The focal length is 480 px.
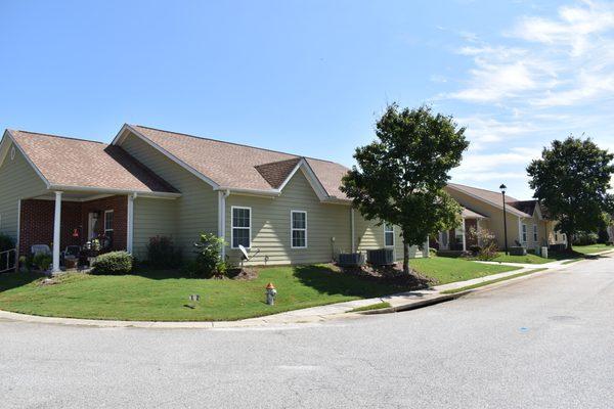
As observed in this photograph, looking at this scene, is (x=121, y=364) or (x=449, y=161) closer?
(x=121, y=364)

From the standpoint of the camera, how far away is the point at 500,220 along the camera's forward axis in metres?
43.2

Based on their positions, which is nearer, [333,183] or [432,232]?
[432,232]

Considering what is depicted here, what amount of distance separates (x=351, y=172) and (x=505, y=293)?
762 centimetres

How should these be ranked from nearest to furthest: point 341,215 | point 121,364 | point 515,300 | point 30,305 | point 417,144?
point 121,364, point 30,305, point 515,300, point 417,144, point 341,215

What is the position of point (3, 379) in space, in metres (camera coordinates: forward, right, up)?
(6.32, -3.99, -2.31)

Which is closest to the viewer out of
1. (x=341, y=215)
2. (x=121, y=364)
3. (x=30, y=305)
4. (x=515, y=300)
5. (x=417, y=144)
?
(x=121, y=364)

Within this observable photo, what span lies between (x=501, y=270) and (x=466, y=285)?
8477 millimetres

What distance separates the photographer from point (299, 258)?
20.7m

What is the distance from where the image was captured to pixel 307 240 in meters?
21.1

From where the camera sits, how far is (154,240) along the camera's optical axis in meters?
18.7

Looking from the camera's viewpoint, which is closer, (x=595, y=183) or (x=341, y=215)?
(x=341, y=215)

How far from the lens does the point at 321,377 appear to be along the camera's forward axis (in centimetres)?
654

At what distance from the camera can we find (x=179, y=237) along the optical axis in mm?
19844

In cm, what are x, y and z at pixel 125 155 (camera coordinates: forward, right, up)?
(2272, -859, 230)

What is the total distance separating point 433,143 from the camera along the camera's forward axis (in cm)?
1903

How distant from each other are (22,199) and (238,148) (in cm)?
1010

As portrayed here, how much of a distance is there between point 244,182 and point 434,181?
7.64 metres

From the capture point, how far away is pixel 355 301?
50.1 feet

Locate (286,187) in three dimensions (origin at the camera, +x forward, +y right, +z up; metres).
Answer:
(20.38, -0.89, 0.72)

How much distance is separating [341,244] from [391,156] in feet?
17.4

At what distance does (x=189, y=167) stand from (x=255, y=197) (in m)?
2.82

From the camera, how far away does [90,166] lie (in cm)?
1948
